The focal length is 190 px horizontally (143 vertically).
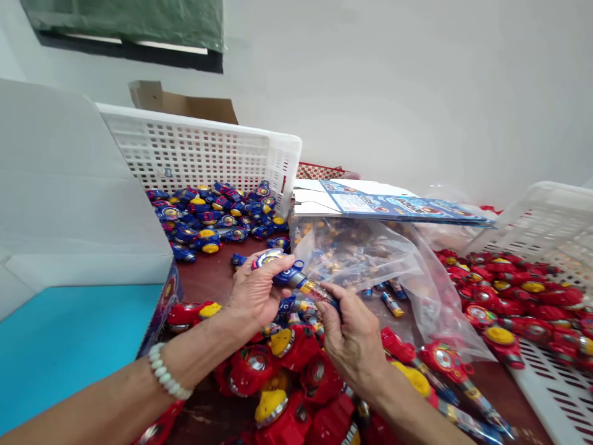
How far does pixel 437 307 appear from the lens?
38.5 centimetres

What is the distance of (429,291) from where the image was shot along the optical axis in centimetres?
42.9

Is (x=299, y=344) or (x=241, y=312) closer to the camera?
(x=241, y=312)

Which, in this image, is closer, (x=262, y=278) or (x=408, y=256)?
(x=262, y=278)

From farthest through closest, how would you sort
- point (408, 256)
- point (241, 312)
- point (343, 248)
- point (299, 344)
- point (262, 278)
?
1. point (343, 248)
2. point (408, 256)
3. point (299, 344)
4. point (262, 278)
5. point (241, 312)

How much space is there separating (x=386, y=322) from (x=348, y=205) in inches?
15.19

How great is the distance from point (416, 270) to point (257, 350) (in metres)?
0.34

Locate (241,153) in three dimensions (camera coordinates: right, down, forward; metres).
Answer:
(-0.190, -0.322, 0.694)

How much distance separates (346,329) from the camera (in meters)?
0.21

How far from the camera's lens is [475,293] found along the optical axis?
0.47 metres

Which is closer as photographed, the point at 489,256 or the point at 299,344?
the point at 299,344

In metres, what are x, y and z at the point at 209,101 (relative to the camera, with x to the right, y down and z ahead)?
(-0.358, -0.663, 0.827)

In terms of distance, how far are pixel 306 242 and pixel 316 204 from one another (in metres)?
0.14

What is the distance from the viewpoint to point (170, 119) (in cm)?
49.3

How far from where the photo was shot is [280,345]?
0.844 ft

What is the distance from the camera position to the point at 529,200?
1.562 feet

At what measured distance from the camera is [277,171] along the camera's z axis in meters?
0.71

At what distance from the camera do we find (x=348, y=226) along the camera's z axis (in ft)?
2.14

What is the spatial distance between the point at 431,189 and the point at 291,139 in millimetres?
842

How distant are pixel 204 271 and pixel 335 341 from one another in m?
0.41

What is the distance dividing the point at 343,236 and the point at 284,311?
35.1 cm

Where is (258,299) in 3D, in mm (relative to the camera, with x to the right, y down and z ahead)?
(-42, 113, 219)

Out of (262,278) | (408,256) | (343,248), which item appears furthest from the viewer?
(343,248)
